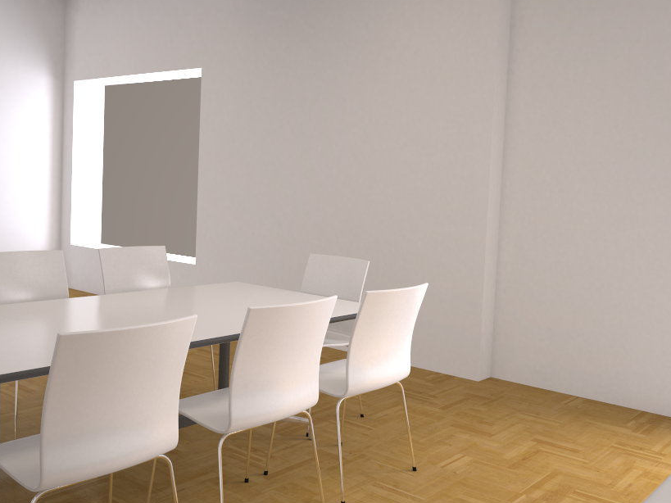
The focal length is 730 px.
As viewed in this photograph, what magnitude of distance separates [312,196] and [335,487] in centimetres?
328

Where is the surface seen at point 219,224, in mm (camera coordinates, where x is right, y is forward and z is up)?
(-1106, 7007, 257)

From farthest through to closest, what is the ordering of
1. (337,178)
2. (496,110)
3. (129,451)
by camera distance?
(337,178) > (496,110) > (129,451)

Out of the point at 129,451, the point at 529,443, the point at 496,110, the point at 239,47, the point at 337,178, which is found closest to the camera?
the point at 129,451

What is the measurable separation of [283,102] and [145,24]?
2260 mm

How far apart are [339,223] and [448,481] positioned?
9.68 feet

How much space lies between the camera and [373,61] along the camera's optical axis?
5.73 meters

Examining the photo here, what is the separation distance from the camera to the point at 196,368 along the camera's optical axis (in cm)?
533

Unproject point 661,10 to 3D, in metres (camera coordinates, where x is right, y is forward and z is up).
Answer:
(2.06, 4.47, 1.52)

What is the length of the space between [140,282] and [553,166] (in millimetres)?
2865

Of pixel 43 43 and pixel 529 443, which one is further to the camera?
pixel 43 43

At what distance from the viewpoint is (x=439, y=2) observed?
532 cm

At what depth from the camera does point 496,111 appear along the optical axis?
5099 mm

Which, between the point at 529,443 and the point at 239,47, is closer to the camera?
the point at 529,443

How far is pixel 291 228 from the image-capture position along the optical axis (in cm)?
639

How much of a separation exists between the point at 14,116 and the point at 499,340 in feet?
20.1

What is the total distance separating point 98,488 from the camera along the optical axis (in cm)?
324

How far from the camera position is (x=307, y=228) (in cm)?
627

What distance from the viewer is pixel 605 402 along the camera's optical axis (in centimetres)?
483

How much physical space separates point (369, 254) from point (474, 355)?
3.93 ft

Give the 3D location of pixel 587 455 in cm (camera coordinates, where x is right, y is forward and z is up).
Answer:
(133, 383, -108)

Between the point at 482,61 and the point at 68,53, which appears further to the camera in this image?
the point at 68,53

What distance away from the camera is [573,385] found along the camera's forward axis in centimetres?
497
